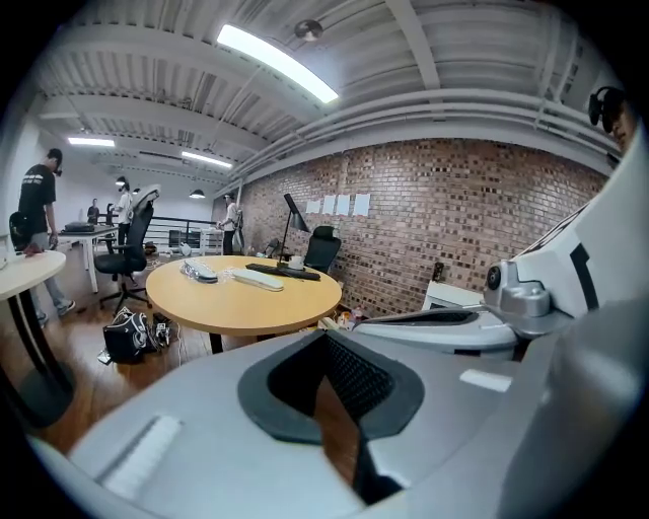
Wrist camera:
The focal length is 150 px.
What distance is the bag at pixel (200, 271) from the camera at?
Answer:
The bag at pixel (200, 271) sits about 2.0 feet away.
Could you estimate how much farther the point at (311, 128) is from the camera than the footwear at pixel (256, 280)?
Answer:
It's 4.1 feet deeper.
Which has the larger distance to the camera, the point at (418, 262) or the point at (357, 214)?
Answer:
The point at (357, 214) is farther.
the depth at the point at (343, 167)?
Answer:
That's 7.1 feet.
